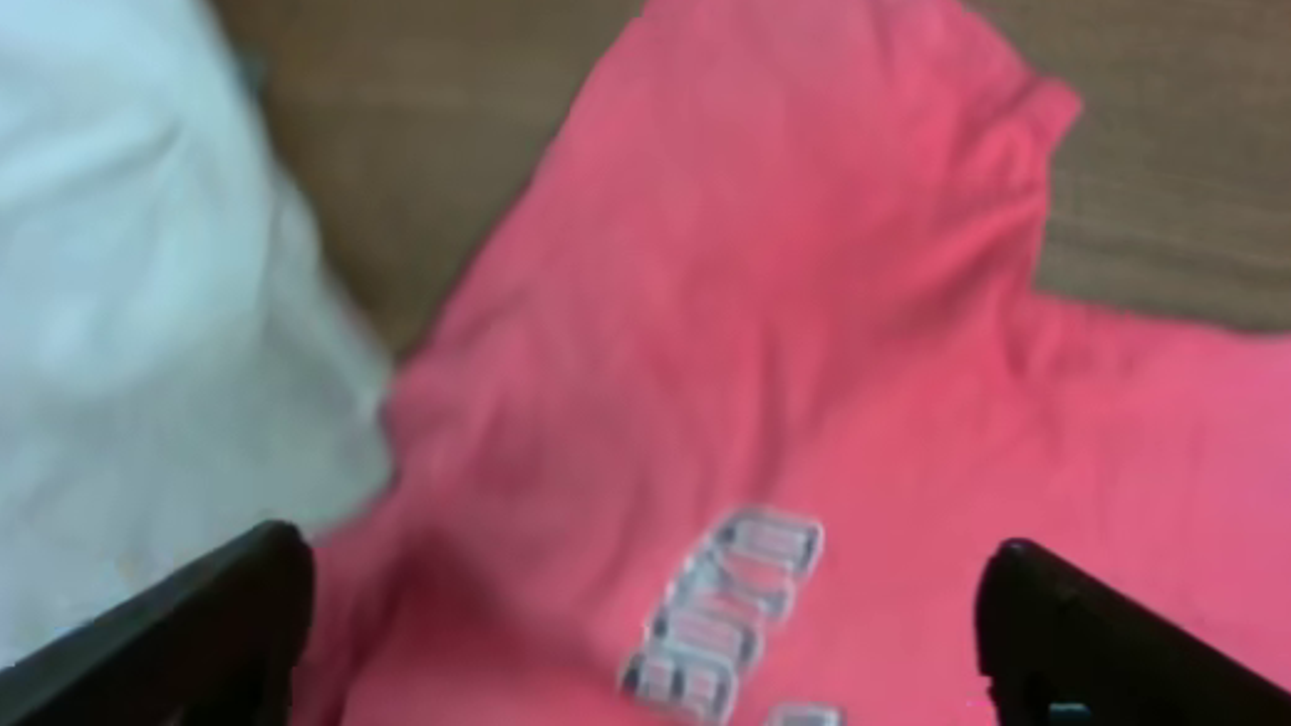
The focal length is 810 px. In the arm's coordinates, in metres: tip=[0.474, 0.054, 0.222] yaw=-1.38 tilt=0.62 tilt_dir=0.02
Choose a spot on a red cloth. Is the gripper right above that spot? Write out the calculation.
Red cloth: at (752, 330)
Where the gripper would land: (580, 454)
Offset right in the image: about 0.070 m
Offset up in the image: about 0.051 m
Image right, in the arm's axes = (cos(yaw), sin(yaw)) = (cos(-1.38), sin(-1.38)) = (0.190, -0.982)
Image up, in the arm's axes = (-sin(yaw), cos(yaw)) = (0.982, 0.190)
Move = offset right * image right + offset up * image up = 0.070 * (0.190, -0.982) + 0.051 * (0.982, 0.190) = (0.063, -0.059) m
New position = tip + move = (0.474, 0.054) + (0.063, -0.059) = (0.537, -0.005) m
Distance to move = sqrt(0.063^2 + (-0.059)^2) = 0.086 m
Lined up (within 0.02 m)? 0.086 >= 0.02, so no
